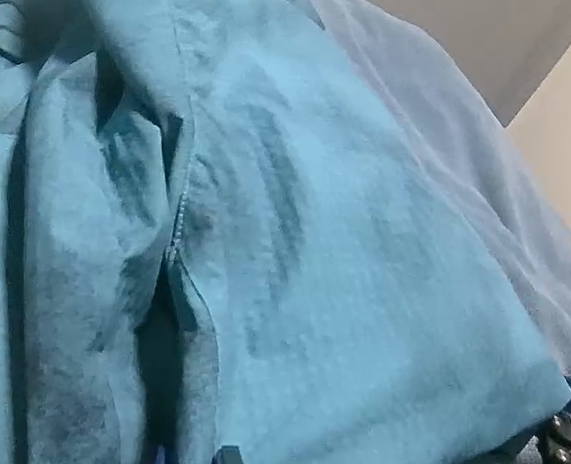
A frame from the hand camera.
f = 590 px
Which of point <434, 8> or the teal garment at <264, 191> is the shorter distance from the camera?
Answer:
teal garment at <264, 191>
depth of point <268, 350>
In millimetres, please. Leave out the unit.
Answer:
174
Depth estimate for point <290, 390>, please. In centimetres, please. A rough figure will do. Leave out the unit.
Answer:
17
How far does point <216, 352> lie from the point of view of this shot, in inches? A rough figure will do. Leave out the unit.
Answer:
6
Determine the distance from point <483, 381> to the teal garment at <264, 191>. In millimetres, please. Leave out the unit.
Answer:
107
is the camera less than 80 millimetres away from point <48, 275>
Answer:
No
